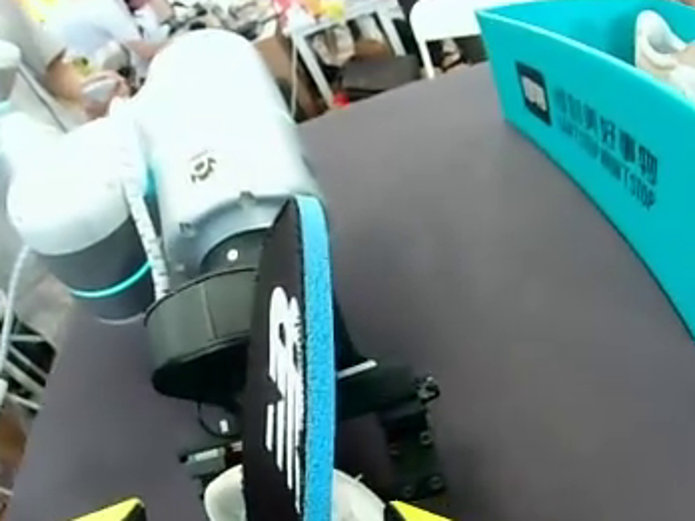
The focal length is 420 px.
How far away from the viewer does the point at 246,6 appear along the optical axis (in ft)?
15.191

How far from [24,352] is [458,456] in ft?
6.917

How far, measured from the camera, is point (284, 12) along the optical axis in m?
2.253

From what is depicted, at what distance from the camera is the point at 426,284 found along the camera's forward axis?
1.067 feet

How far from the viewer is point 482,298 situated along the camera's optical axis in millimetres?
297

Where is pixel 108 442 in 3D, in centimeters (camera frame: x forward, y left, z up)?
(31.1, 21.6, -16.0)

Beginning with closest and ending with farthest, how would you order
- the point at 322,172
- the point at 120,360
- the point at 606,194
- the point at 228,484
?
the point at 228,484 → the point at 606,194 → the point at 120,360 → the point at 322,172

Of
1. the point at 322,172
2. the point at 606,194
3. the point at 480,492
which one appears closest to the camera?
the point at 480,492

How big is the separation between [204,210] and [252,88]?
9.8cm

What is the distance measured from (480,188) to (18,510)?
22.70 inches

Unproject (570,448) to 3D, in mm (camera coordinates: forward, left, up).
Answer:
(196, -130, -94)

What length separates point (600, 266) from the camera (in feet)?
0.920

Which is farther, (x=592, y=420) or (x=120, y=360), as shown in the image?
(x=120, y=360)

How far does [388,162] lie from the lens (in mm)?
489

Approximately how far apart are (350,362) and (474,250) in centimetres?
19.1

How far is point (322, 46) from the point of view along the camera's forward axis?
2.953 metres

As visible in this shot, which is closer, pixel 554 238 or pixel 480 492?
pixel 480 492

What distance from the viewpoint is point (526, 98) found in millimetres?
388

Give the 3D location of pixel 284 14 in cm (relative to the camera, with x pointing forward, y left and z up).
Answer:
(223.8, 29.2, 151.8)

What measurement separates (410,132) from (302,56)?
202.8cm

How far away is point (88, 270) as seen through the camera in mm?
255

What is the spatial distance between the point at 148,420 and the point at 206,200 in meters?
0.229

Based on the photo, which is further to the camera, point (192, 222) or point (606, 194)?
point (606, 194)
